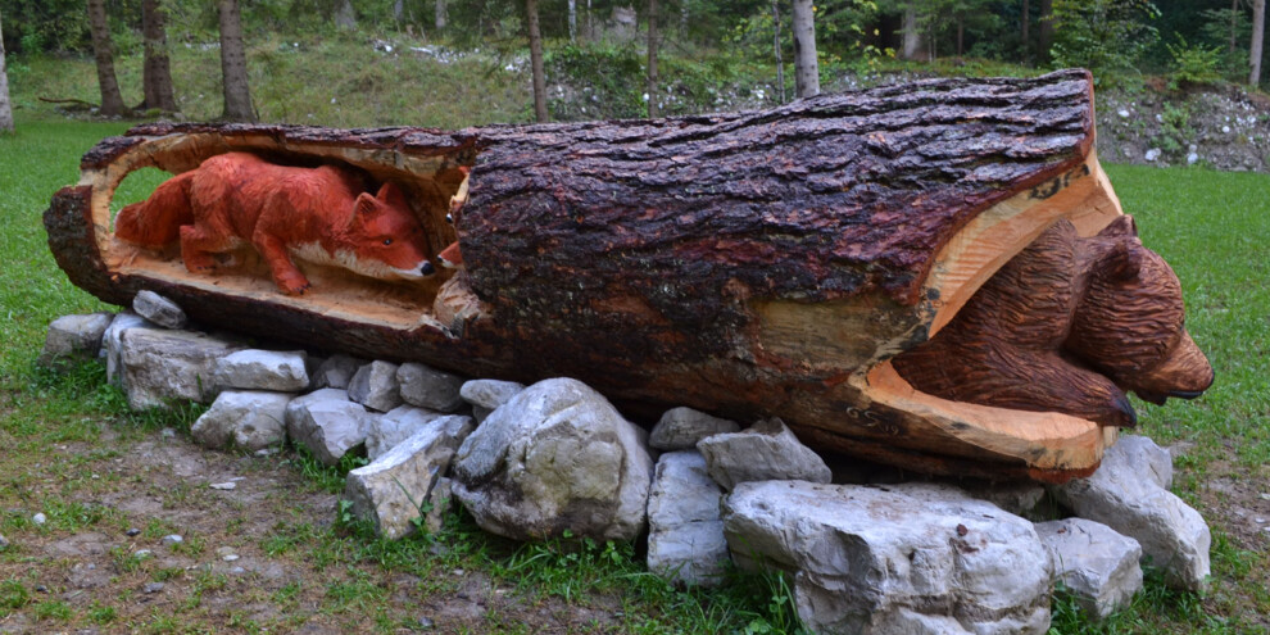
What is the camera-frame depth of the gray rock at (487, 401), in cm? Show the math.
Edge pixels: (476, 422), (523, 385)
Actual size across the line of sight ≈ 25.1 cm
Size in pixels = sqrt((523 - 476)^2 + (422 - 385)^2) = 60 px
Focal length ≈ 900 px
Depth = focal length * actual size / size in pixels = 900 * 25.1 / 60 = 376.5 cm
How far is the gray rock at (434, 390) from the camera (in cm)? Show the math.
Edge pixels: (396, 380), (460, 396)
Actual size across the line of sight ≈ 30.4 cm
Size in pixels = sqrt((460 - 396)^2 + (396 - 380)^2) = 66 px
Depth = focal length * actual size / size in pixels = 900 * 30.4 / 66 = 414.5 cm
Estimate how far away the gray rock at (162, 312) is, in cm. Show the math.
Edge pixels: (133, 296), (187, 323)
Actual size across the line of sight ≈ 31.9 cm
Size in pixels = sqrt((187 - 133)^2 + (323 - 296)^2) = 60 px
Depth = focal length * actual size / size in pixels = 900 * 31.9 / 60 = 478.5 cm
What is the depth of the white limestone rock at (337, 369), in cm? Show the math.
Edge pixels: (312, 360), (365, 362)
Actual size across the line of sight ≈ 26.8 cm
Size in pixels = sqrt((365 - 312)^2 + (362 - 360)^2) = 53 px
Depth = focal length * actual size / size in pixels = 900 * 26.8 / 53 = 455.1 cm
